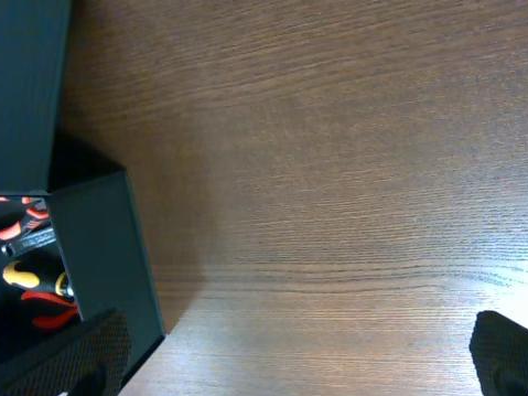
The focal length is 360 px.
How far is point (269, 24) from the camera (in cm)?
25.3
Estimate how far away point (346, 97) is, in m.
0.256
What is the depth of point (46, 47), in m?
0.251
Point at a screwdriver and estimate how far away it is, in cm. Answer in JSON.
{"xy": [40, 277], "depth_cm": 34.7}
